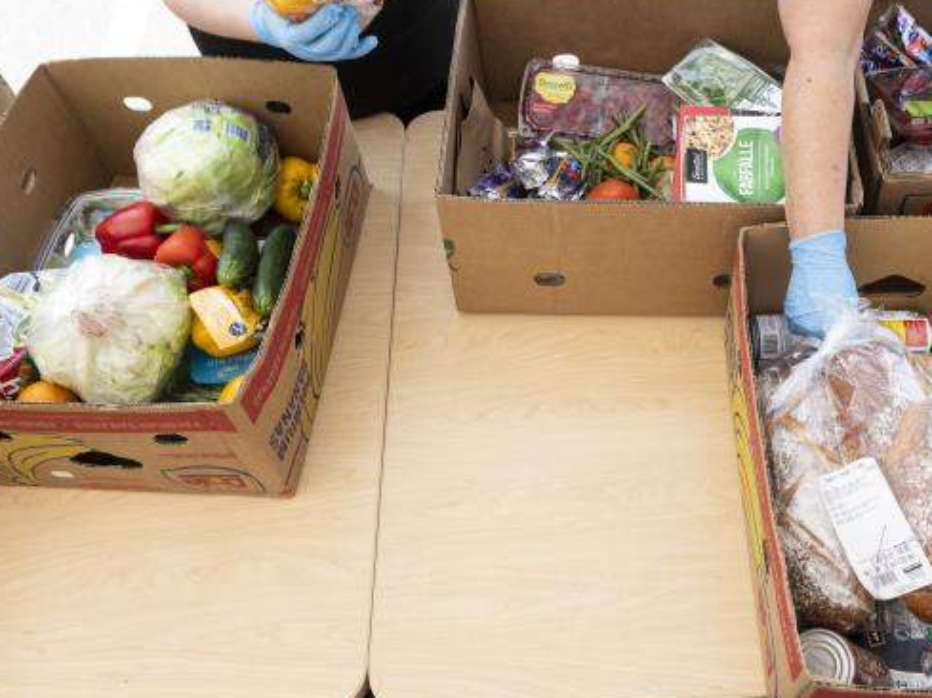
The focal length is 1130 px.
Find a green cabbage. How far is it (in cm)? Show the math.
Pixel: (111, 328)
Edge pixels: (35, 363), (187, 296)
Span in the image = √((187 − 35)² + (363 − 296)²) = 166 px
Real span ≈ 15.1 cm
Depth = focal length × real span / span in the image = 1130 × 15.1 / 166 = 102.8 cm
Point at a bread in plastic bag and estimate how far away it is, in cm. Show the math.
Pixel: (908, 456)
Edge pixels: (824, 342), (931, 620)
Span in the image = √((931 − 824)² + (620 − 342)²) = 298 px
Real span ≈ 26.6 cm
Depth = focal length × real span / span in the image = 1130 × 26.6 / 298 = 100.9 cm
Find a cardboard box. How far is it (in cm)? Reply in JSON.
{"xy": [21, 216], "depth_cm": 119.4}
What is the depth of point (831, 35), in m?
1.076
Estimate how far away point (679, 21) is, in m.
1.376
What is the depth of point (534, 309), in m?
1.257
